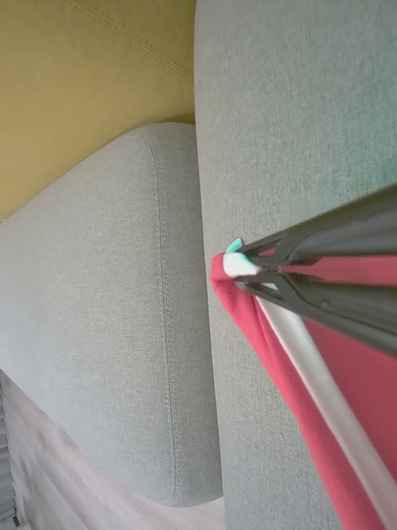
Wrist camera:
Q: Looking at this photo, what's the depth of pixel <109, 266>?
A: 39.2 centimeters
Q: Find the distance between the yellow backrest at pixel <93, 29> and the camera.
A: 28.9 centimeters
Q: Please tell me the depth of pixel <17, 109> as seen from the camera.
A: 39.3 centimeters
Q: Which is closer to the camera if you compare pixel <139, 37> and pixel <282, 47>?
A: Pixel <282, 47>
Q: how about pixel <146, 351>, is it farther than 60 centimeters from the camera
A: No
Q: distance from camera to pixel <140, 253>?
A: 36.4 centimeters
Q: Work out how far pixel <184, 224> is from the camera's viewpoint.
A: 36.1 centimeters
